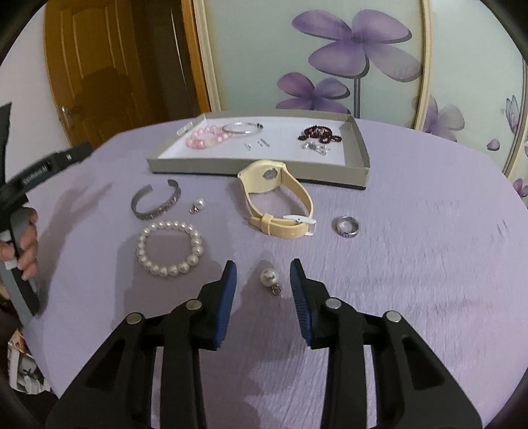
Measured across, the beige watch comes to 2.1 inches.
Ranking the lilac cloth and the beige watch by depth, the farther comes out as the beige watch.
